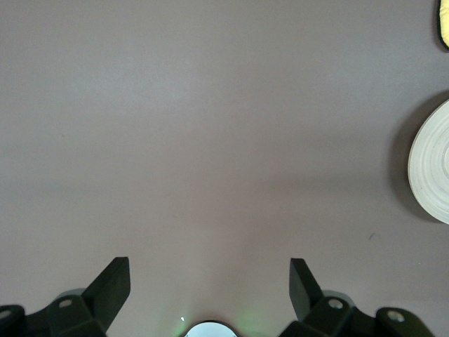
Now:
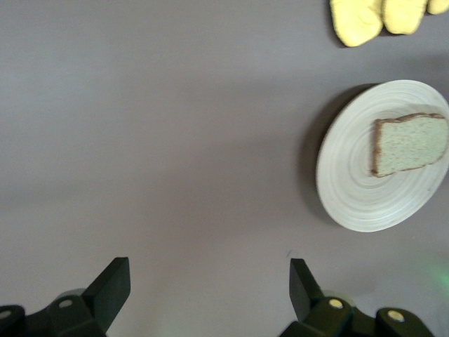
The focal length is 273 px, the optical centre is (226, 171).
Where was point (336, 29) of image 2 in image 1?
[443, 36]
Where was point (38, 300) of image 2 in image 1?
[169, 227]
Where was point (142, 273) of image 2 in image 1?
[244, 223]
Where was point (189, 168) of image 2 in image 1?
[297, 142]
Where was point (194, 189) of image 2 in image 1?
[297, 160]
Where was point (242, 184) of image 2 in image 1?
[337, 163]
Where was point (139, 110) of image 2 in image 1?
[267, 92]
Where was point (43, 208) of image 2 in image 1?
[188, 156]
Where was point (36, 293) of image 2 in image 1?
[169, 221]
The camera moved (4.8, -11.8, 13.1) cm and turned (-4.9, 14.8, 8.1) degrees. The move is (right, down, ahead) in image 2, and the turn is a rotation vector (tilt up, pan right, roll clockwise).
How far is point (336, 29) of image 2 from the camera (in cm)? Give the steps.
In image 1: (443, 36)
Lens distortion: small
Corrected for the turn = (443, 36) rotated by (4.9, -14.8, -8.1) degrees = (333, 5)
Shift in y = 5 − 29 = -24 px
Pixels from centre = 5 − 171 = -166 px
Depth = (focal length × move down − pixels from centre × move ahead) / shift = (273 × (-11.8) − (-166) × 13.1) / (-24) = (-3221.4 − (-2174.6)) / (-24) = -1046.8 / (-24) = 43.6 cm
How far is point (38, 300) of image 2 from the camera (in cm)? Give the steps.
In image 1: (169, 227)
Lens distortion: small
Corrected for the turn = (169, 227) rotated by (4.9, -14.8, -8.1) degrees = (99, 220)
Shift in y = 220 − 300 = -80 px
Pixels from centre = 220 − 171 = 49 px
Depth = (focal length × move down − pixels from centre × move ahead) / shift = (273 × (-11.8) − 49 × 13.1) / (-80) = (-3221.4 − 641.9) / (-80) = -3863.3 / (-80) = 48.3 cm
